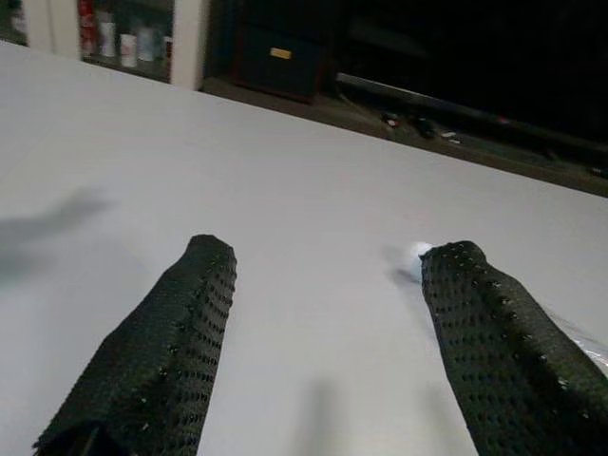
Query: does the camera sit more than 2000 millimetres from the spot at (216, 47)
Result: no
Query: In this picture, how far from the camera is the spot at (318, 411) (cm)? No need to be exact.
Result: 21 centimetres
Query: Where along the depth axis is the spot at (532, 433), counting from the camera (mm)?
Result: 60 millimetres
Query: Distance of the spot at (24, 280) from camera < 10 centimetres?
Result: no
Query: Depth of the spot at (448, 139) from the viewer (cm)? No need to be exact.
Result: 108 centimetres
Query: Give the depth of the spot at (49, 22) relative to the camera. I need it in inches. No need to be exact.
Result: 37 inches
